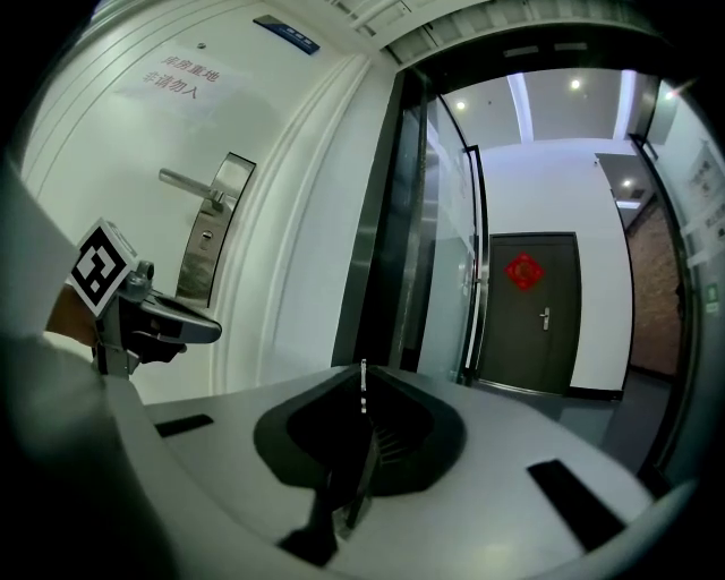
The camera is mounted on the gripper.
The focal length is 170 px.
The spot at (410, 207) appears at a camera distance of 42.3 cm.
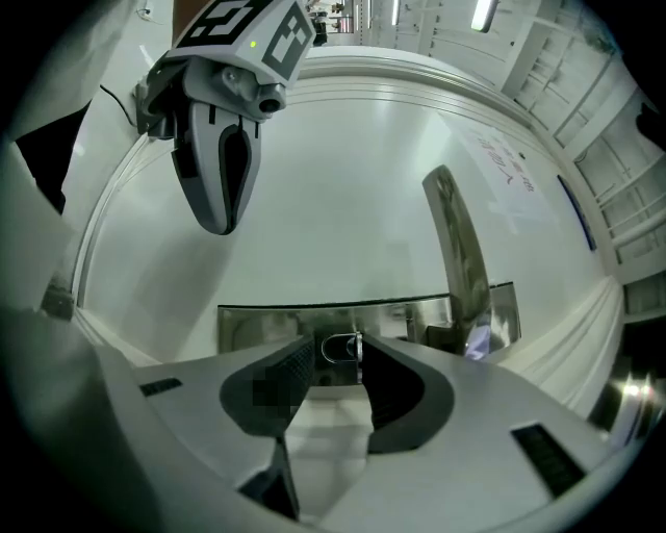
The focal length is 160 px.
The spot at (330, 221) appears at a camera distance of 15.9 cm.
